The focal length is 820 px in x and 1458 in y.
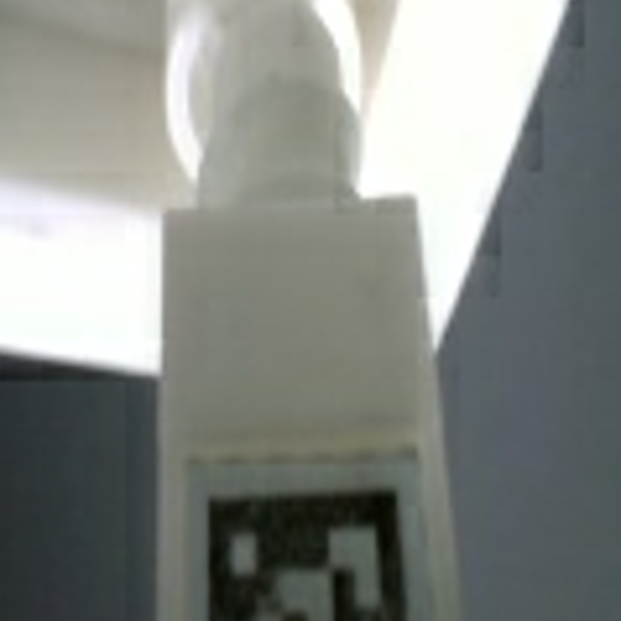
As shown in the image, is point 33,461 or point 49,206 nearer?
point 49,206

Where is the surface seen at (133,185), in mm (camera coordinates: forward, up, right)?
(145, 13, -31)

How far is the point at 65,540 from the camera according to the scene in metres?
0.238

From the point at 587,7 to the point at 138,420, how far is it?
0.122 m

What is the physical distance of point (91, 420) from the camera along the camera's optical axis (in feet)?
0.705

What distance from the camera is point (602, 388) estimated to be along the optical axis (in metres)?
0.234

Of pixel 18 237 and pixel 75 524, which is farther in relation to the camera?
pixel 75 524

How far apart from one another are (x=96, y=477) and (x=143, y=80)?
0.093 meters

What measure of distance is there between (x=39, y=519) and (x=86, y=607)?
0.031 m

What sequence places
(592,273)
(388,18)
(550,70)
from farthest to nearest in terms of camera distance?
(592,273) > (550,70) > (388,18)

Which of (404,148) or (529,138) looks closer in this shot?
(404,148)

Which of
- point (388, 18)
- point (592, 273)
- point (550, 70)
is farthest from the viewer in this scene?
point (592, 273)

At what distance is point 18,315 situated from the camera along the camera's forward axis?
0.154 m

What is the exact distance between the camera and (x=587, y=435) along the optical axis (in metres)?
0.243

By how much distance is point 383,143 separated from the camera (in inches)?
5.80

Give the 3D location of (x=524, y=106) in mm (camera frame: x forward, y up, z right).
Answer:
(148, 20, 37)

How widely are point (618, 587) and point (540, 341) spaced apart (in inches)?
3.48

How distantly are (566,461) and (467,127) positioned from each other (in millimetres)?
119

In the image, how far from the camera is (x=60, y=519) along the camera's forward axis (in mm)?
233

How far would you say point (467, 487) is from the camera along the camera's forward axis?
24.8cm

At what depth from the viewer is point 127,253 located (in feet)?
0.490

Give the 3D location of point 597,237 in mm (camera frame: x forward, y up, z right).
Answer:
(207, 10, 70)

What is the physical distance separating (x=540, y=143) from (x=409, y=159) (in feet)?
0.178
